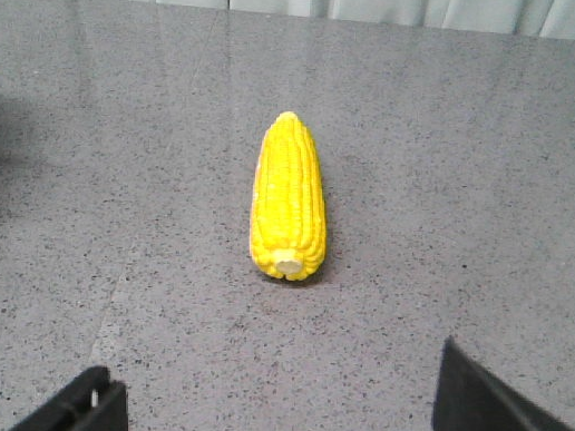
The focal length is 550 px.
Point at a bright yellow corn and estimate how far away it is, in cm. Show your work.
Location: (289, 207)
Endpoints: (253, 196), (321, 196)
Span in the image = 321 - 253 = 68 px
Physical span ≈ 4.7 cm
Depth = focal length · physical span / span in the image = 550 · 4.7 / 68 = 38.0 cm
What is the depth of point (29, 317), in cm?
33.9
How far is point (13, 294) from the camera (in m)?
0.351
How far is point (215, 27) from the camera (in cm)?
64.9
